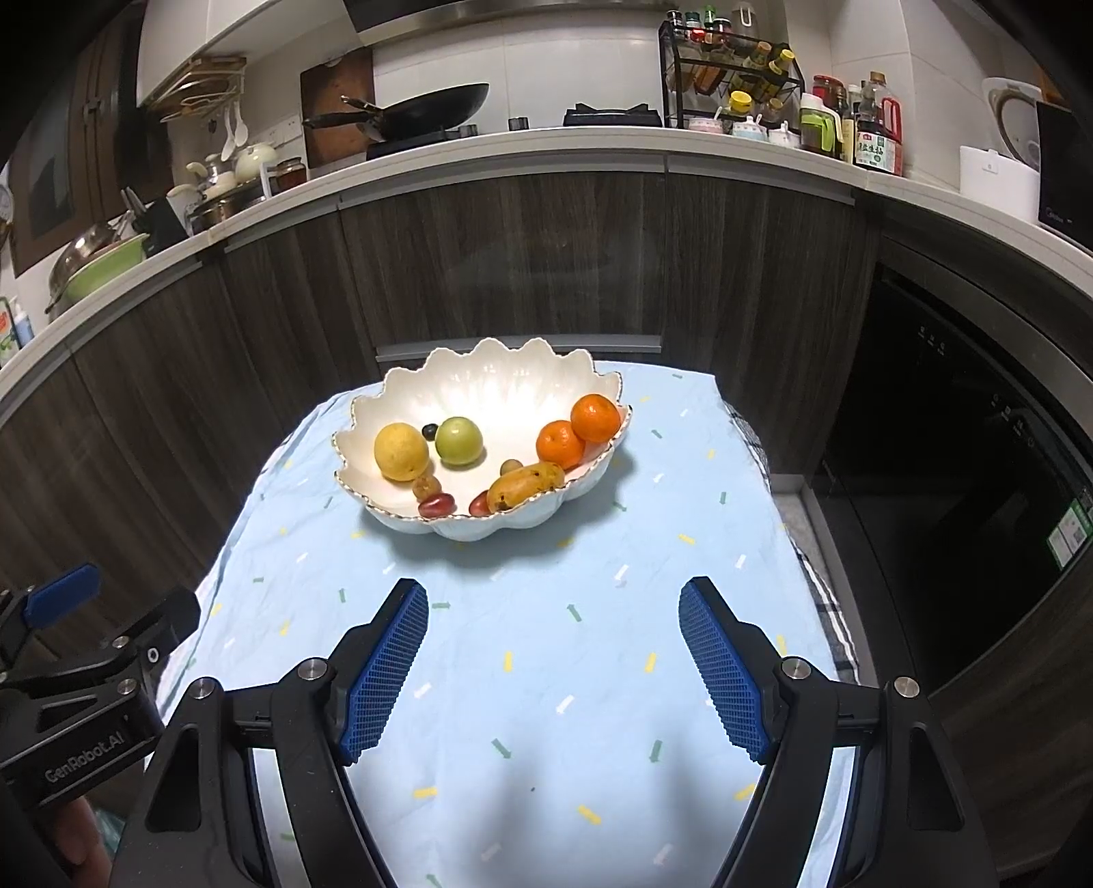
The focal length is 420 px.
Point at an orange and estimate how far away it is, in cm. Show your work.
Position in the image: (593, 417)
Edge pixels: (577, 400), (612, 436)
Size in pixels = √((612 - 577)² + (436 - 400)²) = 50 px
True size ≈ 4.4 cm
Distance = focal length · true size / size in pixels = 420 · 4.4 / 50 = 37.0 cm
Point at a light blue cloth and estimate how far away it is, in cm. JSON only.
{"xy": [555, 658], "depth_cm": 26.8}
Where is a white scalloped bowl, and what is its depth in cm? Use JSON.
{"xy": [510, 390], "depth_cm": 48.2}
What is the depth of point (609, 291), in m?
0.694
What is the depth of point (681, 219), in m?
0.586
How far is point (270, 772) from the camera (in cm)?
18.7
